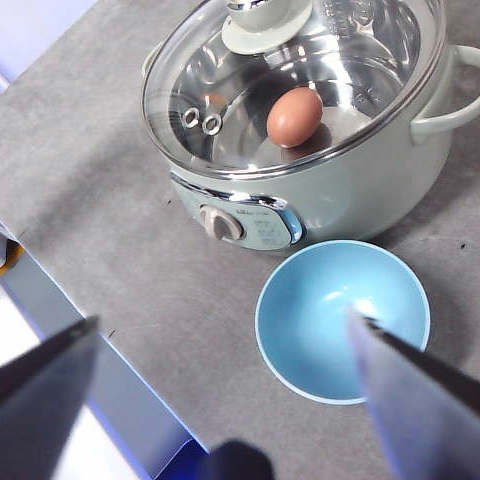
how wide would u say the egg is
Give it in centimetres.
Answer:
5.5 cm
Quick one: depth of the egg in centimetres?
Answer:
38.7 cm
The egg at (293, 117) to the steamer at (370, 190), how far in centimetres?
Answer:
10.6 cm
